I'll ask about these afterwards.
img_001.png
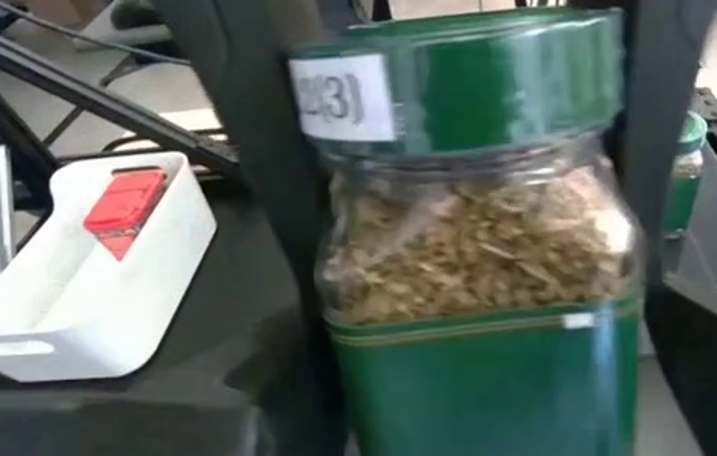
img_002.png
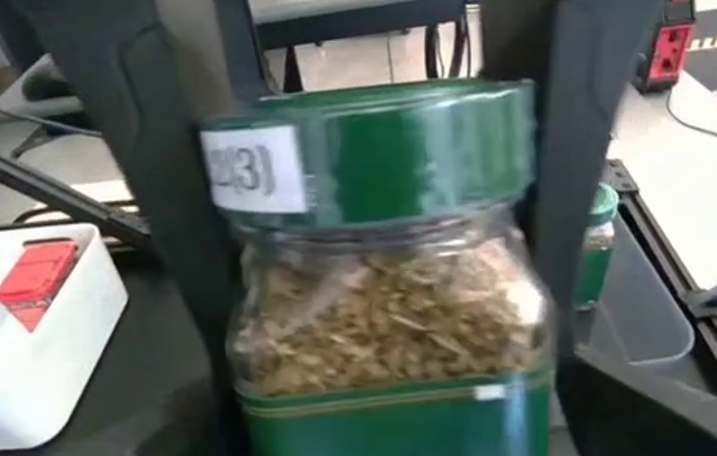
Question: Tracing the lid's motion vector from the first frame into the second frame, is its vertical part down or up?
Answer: down

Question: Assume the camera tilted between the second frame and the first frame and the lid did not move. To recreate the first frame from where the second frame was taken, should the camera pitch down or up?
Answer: down

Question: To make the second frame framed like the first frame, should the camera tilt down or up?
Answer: down

